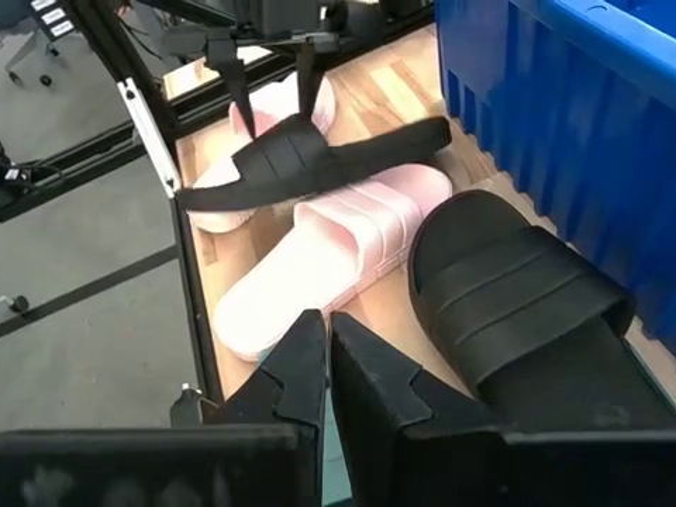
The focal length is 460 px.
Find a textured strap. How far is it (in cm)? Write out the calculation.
Pixel: (521, 290)
Opposite edges: (431, 333), (599, 271)
Span in the image = √((599 - 431)² + (333 - 271)²) = 179 px
Physical span ≈ 10.4 cm
Depth = focal length × physical span / span in the image = 460 × 10.4 / 179 = 26.7 cm
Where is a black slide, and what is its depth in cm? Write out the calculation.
Pixel: (289, 164)
Opposite edges: (303, 118), (320, 192)
Span in the image = √((320 - 303)² + (192 - 118)²) = 76 px
Physical span ≈ 6.7 cm
Depth = focal length × physical span / span in the image = 460 × 6.7 / 76 = 40.6 cm
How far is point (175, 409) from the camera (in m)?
0.34
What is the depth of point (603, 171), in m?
0.28
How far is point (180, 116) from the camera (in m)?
0.65
